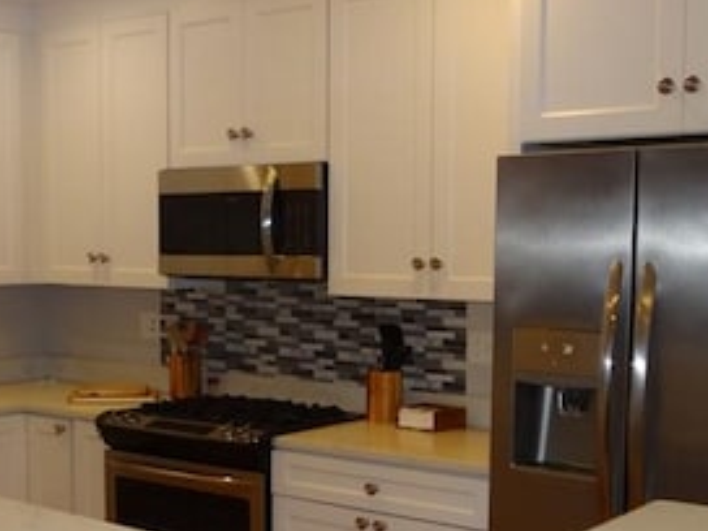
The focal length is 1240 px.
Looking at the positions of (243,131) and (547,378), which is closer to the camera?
(547,378)

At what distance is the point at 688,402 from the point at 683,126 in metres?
0.66

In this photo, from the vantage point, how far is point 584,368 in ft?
9.79

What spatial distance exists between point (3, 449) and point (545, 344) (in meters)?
2.24

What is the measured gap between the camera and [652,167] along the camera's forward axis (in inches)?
114

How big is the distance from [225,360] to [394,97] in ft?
4.45

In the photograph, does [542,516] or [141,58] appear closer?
[542,516]

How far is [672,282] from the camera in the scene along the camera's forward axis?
113 inches

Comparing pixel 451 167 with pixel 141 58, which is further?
pixel 141 58

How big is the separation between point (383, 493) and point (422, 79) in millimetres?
1228

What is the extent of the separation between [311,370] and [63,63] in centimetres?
151

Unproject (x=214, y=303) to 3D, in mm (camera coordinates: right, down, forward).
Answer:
(-534, 144, 4717)

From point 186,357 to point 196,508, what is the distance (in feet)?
2.83

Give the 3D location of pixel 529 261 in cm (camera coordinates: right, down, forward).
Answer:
(42, -1, 308)

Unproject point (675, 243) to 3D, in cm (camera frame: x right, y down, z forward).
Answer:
(71, -5, 287)

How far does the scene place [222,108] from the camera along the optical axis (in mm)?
4221

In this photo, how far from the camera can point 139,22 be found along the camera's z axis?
4.44m

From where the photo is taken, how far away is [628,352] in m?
2.90

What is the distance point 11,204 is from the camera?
4701 millimetres

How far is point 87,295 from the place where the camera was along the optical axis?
5.18 metres

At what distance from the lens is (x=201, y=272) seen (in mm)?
4191

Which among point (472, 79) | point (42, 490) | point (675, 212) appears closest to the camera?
point (675, 212)

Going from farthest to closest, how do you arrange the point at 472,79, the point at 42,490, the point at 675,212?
the point at 42,490 > the point at 472,79 > the point at 675,212
